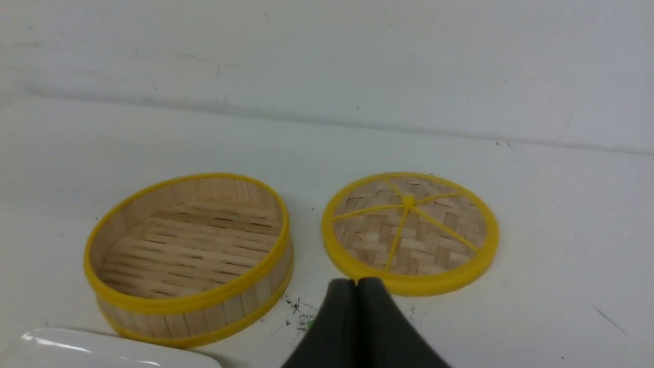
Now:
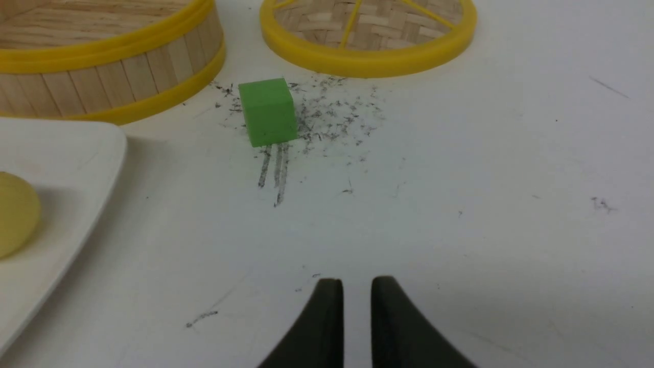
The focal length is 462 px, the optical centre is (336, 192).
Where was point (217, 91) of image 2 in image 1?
[287, 305]
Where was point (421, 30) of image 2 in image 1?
[451, 255]
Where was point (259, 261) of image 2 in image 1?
out of view
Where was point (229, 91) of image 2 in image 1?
[296, 306]
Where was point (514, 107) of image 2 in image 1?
[529, 338]
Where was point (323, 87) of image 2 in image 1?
hidden
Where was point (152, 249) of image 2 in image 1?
out of view
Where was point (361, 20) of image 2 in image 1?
[403, 244]
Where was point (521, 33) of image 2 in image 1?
[537, 249]
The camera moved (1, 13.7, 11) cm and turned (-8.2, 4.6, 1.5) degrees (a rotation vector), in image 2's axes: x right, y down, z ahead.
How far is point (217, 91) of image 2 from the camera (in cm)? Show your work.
Same point in image 1: (287, 305)
Lens distortion: small
Without the rotation = (287, 305) rotated by (8.2, -4.6, -1.5) degrees = (253, 239)
Disparity in y = 239 - 91 = 148 px
Pixels from centre = 239 - 192 = 47 px
Depth = (focal length * move down - pixels from centre * move ahead) / disparity = (462 * 13.7 - 47 * 11) / 148 = (6329.4 - 517) / 148 = 5812.4 / 148 = 39.3 cm
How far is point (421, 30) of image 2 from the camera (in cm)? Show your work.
Same point in image 1: (451, 255)
Lens distortion: small
Without the rotation = (451, 255) rotated by (8.2, -4.6, -1.5) degrees = (412, 186)
Disparity in y = 186 - 30 = 156 px
Pixels from centre = 186 - 192 = -6 px
Depth = (focal length * move down - pixels from centre * move ahead) / disparity = (462 * 13.7 - (-6) * 11) / 156 = (6329.4 - (-66)) / 156 = 6395.4 / 156 = 41.0 cm
